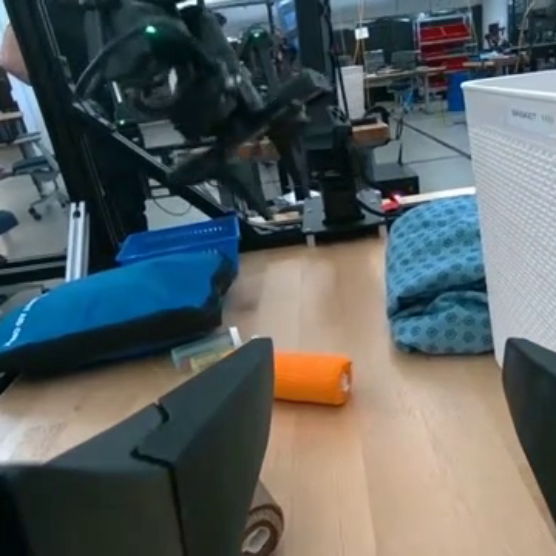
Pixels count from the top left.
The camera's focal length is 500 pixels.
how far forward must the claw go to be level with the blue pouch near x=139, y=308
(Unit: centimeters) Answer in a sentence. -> Only counting the approach direction, the blue pouch near x=139, y=308 is forward of the fingertip plane by 33.5 cm.
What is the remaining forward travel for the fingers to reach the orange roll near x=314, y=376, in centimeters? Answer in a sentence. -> The forward offset of the orange roll near x=314, y=376 from the gripper's fingertips along the approach axis is 23.0 cm.
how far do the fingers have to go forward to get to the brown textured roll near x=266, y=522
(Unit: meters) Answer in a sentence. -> Moving straight along its axis, the tool tip reaches the level of the brown textured roll near x=266, y=522 after 0.104 m.
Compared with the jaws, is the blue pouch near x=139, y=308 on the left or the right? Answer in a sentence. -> The lateral correction needed for the blue pouch near x=139, y=308 is to the left.
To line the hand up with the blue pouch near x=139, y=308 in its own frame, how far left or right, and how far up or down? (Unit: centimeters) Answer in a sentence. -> To line the gripper up with the blue pouch near x=139, y=308 in its own frame, it should move 20.9 cm to the left and 13.9 cm down.
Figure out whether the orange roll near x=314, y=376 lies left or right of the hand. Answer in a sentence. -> From the hand's current position, the orange roll near x=314, y=376 is to the left.
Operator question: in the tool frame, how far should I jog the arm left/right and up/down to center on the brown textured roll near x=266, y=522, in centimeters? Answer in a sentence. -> To line the gripper up with the brown textured roll near x=266, y=522 in its own frame, it should move 5.4 cm to the left and 15.9 cm down.
